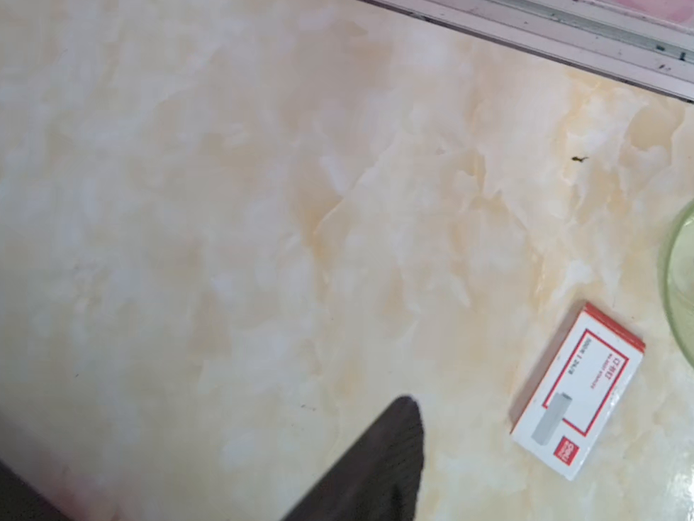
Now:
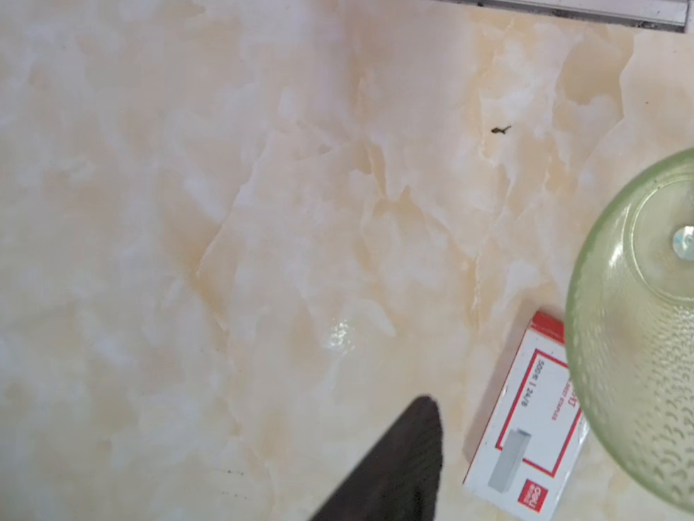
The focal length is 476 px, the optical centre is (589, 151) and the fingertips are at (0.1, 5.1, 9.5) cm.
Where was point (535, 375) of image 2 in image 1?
[582, 349]
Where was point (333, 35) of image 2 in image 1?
[463, 69]
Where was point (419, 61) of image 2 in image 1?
[525, 99]
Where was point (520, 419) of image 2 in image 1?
[565, 384]
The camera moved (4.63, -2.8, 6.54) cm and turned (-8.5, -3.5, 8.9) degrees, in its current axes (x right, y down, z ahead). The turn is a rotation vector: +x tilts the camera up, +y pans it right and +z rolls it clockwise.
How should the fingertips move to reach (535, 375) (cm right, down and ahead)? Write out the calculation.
Match in image 1: (582, 349)
Lens distortion: small
Corrected for the turn = (582, 349) rotated by (8.5, 3.5, -8.9) degrees = (635, 268)
Parallax in y = 268 - 375 = -107 px
Pixels from centre = 268 - 151 = 117 px
Depth = (focal length * move down - pixels from centre * move ahead) / parallax = (476 * (-2.8) - 117 * 6.54) / (-107) = (-1332.8 - 765.18) / (-107) = -2097.98 / (-107) = 19.6 cm
Right of the camera: about -2.2 cm
Down from the camera: about 8.6 cm
Offset = (right, down, depth) - fingertips = (-2.2, 8.6, 19.6) - (0.1, 5.1, 9.5) = (-2.3, 3.5, 10.1) cm
Would closing now pinch that exact spot? no
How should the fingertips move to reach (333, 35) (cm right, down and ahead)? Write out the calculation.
Match in image 1: (463, 69)
Lens distortion: small
Corrected for the turn = (463, 69) rotated by (8.5, 3.5, -8.9) degrees = (473, 15)
Parallax in x = 473 - 333 = 140 px
Pixels from centre = 473 - 589 = -116 px
Depth = (focal length * move right - pixels from centre * move ahead) / parallax = (476 * 4.63 - (-116) * 6.54) / 140 = (2203.88 - (-758.64)) / 140 = 2962.52 / 140 = 21.2 cm
Right of the camera: about -11.5 cm
Down from the camera: about -4.8 cm
Offset = (right, down, depth) - fingertips = (-11.5, -4.8, 21.2) - (0.1, 5.1, 9.5) = (-11.6, -9.9, 11.7) cm
Would closing now pinch that exact spot? no
